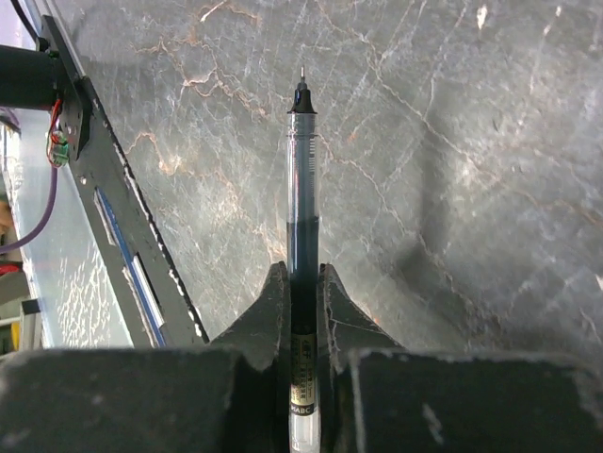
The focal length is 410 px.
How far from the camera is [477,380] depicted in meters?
0.03

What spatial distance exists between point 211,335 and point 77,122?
0.29 metres

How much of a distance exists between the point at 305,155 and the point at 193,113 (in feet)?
0.52

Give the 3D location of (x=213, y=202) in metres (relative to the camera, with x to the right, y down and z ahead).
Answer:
(-0.052, -0.014, 0.241)

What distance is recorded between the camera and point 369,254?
0.15 meters

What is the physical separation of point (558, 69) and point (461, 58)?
2.8 centimetres

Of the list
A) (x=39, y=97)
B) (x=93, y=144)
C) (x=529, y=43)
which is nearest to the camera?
(x=529, y=43)

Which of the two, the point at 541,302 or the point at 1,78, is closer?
the point at 541,302

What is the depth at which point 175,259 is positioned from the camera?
0.29 metres

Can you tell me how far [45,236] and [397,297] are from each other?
0.65 meters

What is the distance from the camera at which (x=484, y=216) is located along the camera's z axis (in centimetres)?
12.0

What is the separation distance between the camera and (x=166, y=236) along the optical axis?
0.974ft

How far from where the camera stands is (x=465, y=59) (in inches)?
4.73

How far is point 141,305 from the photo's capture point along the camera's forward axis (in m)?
0.34

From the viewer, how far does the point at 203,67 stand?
23.7 centimetres

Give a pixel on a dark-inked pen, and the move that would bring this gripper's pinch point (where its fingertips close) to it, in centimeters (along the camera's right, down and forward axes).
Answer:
(301,180), offset (-0.2, -3.0, -3.3)

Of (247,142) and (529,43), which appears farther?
(247,142)

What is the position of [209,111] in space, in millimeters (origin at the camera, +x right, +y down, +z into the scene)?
(-53, -66, 236)
